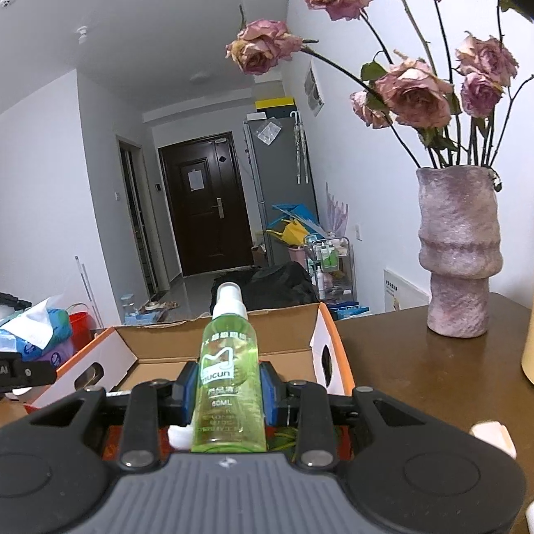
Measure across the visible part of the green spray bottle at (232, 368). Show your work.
Real span ≈ 2.7 cm
Opposite edges: (199, 368), (259, 368)
Span in the image = 259 - 199 = 60 px
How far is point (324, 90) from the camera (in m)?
1.581
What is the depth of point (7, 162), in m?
2.417
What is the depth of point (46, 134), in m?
2.329
